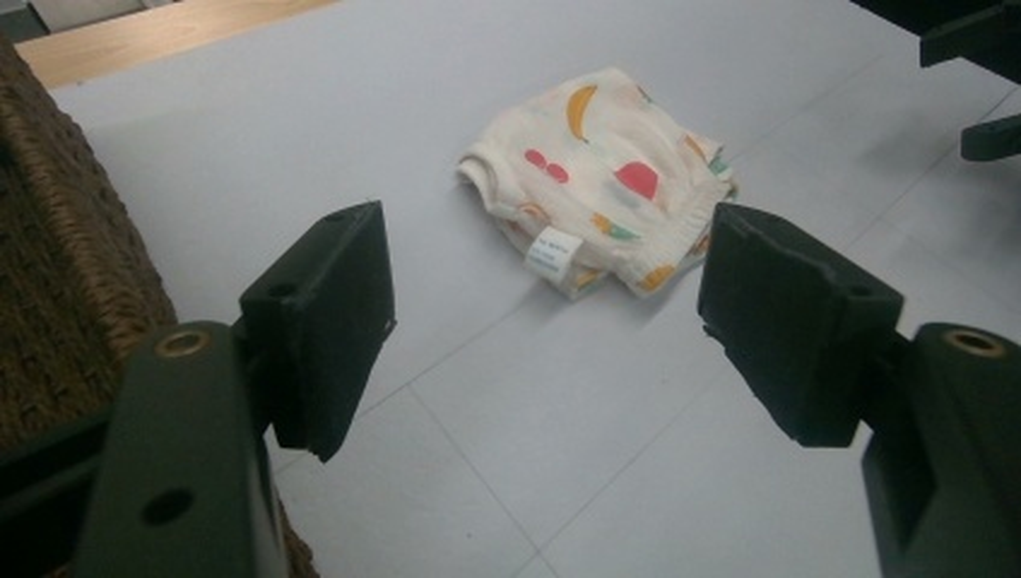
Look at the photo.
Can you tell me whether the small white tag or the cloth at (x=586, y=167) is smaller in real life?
The small white tag.

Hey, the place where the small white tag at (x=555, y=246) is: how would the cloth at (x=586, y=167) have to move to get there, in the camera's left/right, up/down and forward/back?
Left 2.5 centimetres; down 5.4 centimetres; back 6.5 centimetres.

